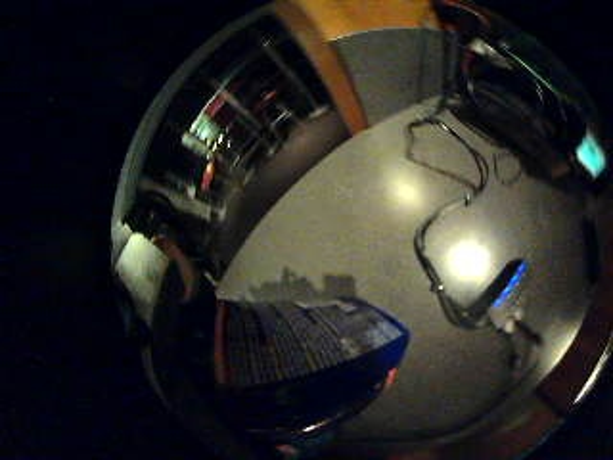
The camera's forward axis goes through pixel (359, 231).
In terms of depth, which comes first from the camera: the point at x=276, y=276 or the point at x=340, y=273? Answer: The point at x=340, y=273
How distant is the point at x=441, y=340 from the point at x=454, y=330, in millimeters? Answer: Approximately 20 mm
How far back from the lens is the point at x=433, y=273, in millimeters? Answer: Approximately 163 mm
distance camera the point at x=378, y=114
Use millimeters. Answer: Approximately 257 mm
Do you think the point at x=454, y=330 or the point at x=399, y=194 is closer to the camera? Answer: The point at x=454, y=330
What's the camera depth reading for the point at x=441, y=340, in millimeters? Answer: Approximately 141 mm
